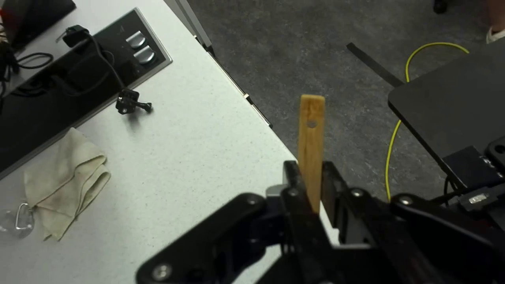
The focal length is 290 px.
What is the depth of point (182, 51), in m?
0.634
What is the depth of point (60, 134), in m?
0.620
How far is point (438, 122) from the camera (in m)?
0.409
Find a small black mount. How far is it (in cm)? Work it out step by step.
Location: (127, 103)
Opposite edges: (132, 90), (134, 111)
Size in the image = √((134 - 132)² + (111 - 90)²) = 21 px
Actual size ≈ 4.0 cm
Distance = focal length · actual size / size in the image = 290 · 4.0 / 21 = 55.2 cm
